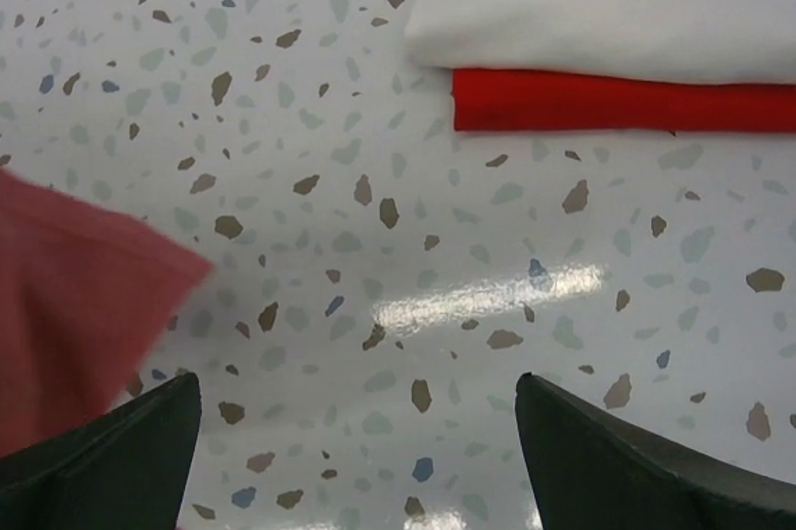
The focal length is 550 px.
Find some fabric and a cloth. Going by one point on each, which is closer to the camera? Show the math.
Fabric: pixel (639, 29), depth ≈ 27.8 cm
Cloth: pixel (494, 99), depth ≈ 32.0 cm
Comparison: 27.8 < 32.0
Answer: fabric
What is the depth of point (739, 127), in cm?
30.7
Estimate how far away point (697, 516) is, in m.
0.069
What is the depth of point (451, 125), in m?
0.354
